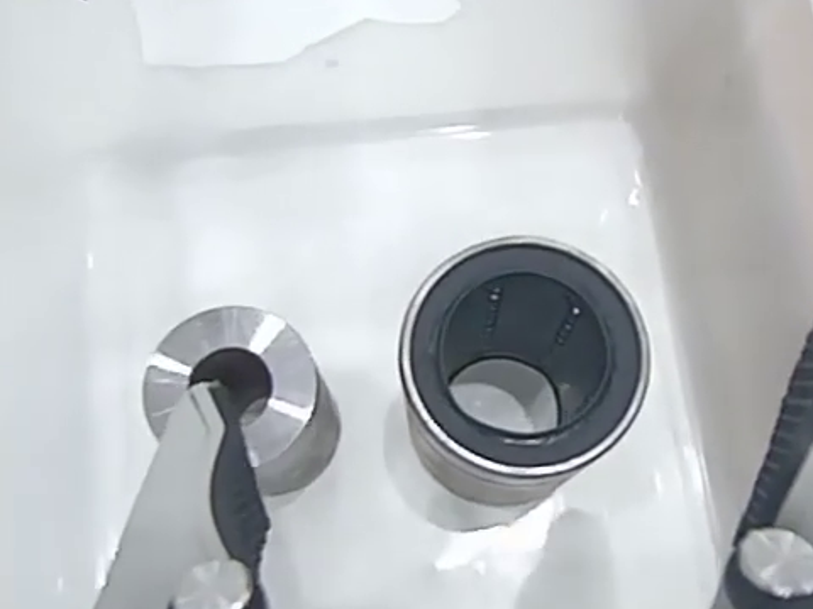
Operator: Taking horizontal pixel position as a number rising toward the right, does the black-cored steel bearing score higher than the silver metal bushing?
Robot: Yes
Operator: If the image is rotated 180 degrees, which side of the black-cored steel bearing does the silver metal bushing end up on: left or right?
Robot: Right
